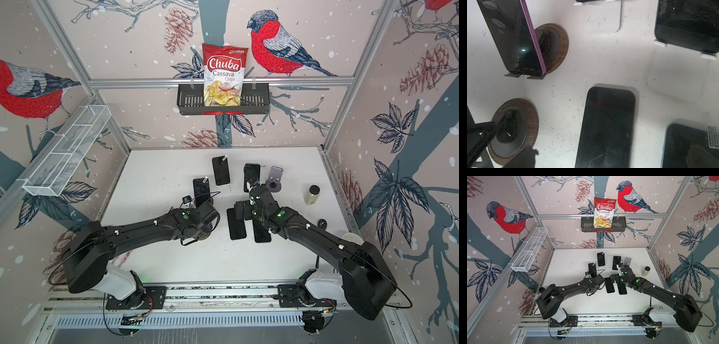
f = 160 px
Tell me the sideways offset of the phone at x=503, y=17 relative to the end effector. Report lengths in cm. Tell me briefly. 14.6 cm left or so.
How should I move, left or right, to get my gripper in line with the empty stand at x=513, y=126? Tell me briefly. It's left for the empty stand at x=513, y=126.
What distance along the pointing axis separates the jaws from the empty stand at x=513, y=126? Report lengths in cm. Tell me briefly. That'd be 11.6 cm.
Looking down the gripper's axis, how far ahead of the tips is the phone at x=503, y=17? Report lengths in cm. Tell me briefly. It's 14.8 cm.
What vertical offset, in the gripper frame, lies between the phone at x=503, y=17 and the gripper's approach axis? Report lengths in cm. Tell me briefly. Target offset 4.6 cm up.
